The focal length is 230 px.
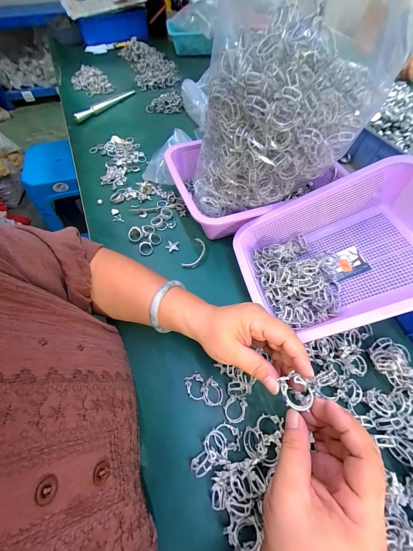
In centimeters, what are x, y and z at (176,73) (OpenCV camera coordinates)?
(-10.5, -69.4, 75.9)

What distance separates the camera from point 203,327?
237mm

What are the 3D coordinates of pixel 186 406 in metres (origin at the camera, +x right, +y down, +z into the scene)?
(-0.025, 0.163, 0.285)

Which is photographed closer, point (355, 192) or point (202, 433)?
point (202, 433)

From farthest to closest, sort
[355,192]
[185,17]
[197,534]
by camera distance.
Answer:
[185,17], [355,192], [197,534]

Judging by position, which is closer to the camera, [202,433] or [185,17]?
[202,433]

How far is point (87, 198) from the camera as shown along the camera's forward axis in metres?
0.454

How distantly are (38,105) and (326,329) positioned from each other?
2.621m

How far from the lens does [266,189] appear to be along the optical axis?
329 mm

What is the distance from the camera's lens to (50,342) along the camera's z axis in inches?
7.17

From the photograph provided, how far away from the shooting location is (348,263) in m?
0.342

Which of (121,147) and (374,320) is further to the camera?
(121,147)

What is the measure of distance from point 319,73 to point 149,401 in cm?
43.1

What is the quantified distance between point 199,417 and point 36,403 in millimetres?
184

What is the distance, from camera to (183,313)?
0.844 ft

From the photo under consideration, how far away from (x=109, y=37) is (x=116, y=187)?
0.791 metres

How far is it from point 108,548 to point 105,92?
0.939 metres

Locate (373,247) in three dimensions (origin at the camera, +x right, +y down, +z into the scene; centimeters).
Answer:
(24.8, -4.2, 33.9)

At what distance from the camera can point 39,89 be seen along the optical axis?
5.917 feet

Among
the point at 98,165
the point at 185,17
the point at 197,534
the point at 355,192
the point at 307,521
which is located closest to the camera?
the point at 307,521

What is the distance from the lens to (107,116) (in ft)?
2.051

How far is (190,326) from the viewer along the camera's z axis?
251 mm

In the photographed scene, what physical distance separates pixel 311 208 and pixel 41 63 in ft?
8.172
